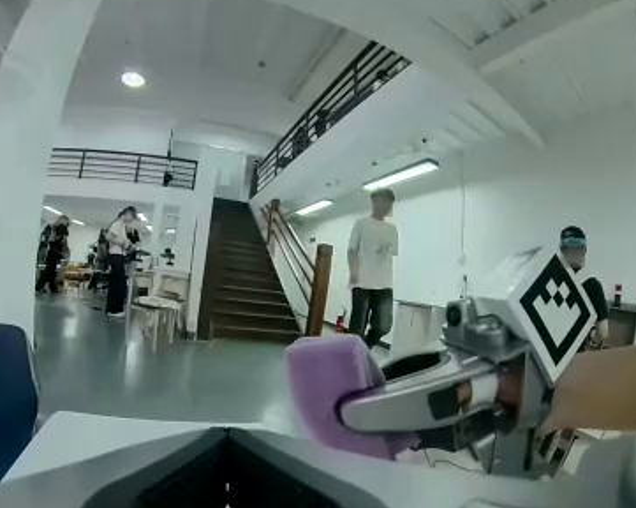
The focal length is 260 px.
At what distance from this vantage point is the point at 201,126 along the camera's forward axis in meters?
5.37

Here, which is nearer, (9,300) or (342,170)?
(9,300)

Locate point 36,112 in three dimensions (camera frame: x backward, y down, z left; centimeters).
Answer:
(-58.1, -59.9, 95.6)

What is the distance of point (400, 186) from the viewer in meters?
3.89

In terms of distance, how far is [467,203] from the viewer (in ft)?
10.16

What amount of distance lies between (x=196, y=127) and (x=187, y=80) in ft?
3.44

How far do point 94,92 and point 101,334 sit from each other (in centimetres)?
540.7

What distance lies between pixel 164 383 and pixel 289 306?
2.24 metres

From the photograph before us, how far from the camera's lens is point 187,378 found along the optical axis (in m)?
1.62

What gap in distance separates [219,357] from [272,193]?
10.486 feet

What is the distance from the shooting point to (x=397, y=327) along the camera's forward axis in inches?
124.00

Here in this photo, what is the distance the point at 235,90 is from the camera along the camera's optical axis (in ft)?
17.27

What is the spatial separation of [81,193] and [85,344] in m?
4.19

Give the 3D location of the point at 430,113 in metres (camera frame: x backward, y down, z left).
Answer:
(-2.636, -1.375, -1.164)

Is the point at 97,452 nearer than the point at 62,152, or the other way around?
the point at 97,452

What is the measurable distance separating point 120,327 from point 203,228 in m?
1.50

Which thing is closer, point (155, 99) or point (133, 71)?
point (133, 71)

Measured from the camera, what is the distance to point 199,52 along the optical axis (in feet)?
13.29

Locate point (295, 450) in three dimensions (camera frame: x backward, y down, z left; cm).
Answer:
(-7.7, 6.6, 0.4)

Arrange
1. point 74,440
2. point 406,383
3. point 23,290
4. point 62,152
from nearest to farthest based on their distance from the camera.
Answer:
point 406,383
point 74,440
point 23,290
point 62,152

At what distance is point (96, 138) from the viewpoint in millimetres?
4266

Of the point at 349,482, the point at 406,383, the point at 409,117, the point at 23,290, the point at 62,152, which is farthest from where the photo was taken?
the point at 62,152

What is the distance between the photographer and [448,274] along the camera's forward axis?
3.13 m
